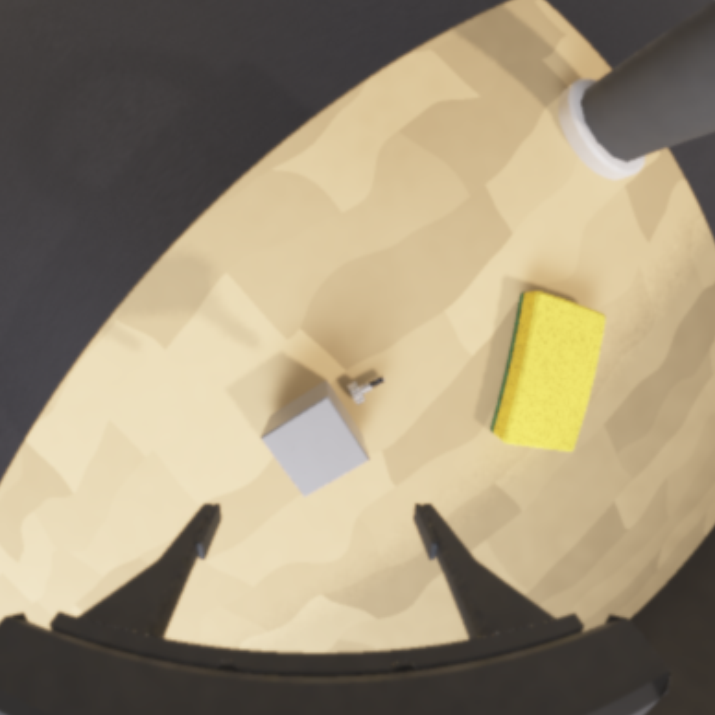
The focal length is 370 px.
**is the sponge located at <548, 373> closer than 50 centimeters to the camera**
Yep

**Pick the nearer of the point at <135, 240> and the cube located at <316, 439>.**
The cube located at <316, 439> is closest.

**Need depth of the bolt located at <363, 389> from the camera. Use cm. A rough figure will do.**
Looks like 24 centimeters.

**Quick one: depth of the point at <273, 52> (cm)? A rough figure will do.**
94 centimeters from the camera.

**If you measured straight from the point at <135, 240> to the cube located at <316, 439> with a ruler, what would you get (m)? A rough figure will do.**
1.11 meters

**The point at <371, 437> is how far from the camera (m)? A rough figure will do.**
Looks like 0.26 meters.

